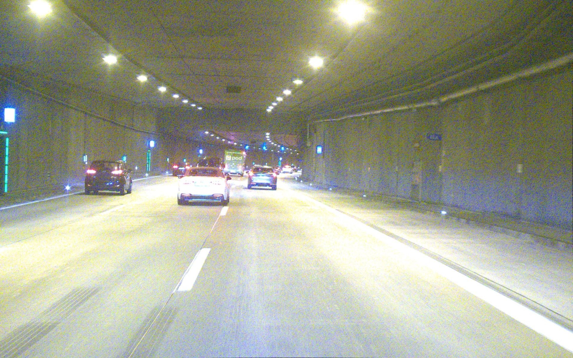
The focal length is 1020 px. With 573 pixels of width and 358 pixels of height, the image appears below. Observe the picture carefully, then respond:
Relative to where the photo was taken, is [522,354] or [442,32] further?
[442,32]

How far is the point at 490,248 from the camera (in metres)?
19.3

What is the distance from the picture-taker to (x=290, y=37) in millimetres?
27600

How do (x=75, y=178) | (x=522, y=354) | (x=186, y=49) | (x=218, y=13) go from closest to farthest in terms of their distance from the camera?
(x=522, y=354) < (x=218, y=13) < (x=186, y=49) < (x=75, y=178)

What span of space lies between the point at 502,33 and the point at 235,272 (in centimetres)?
1196

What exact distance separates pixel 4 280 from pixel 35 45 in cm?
1947

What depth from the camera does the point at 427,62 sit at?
32802 mm

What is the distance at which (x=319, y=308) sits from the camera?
10998 mm

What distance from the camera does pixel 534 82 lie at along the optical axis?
79.9 ft

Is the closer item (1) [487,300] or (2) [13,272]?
(1) [487,300]

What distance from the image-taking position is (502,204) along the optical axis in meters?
27.7

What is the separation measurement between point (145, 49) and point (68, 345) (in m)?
23.7

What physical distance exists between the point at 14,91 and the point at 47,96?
6445mm

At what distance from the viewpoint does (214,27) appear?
2606 cm

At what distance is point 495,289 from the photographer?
12873 mm

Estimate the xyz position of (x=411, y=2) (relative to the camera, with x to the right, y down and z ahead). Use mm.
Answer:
(2735, -3698, 22065)

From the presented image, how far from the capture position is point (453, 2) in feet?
71.8

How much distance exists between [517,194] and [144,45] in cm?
1194

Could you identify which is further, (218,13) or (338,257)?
(218,13)

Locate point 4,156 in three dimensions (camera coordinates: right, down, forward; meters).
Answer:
(-10.50, -0.69, 38.35)

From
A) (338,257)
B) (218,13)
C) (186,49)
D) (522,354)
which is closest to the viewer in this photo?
(522,354)

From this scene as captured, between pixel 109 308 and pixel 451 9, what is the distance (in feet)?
45.4

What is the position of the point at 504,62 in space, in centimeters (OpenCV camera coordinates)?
(556, -284, 2590)
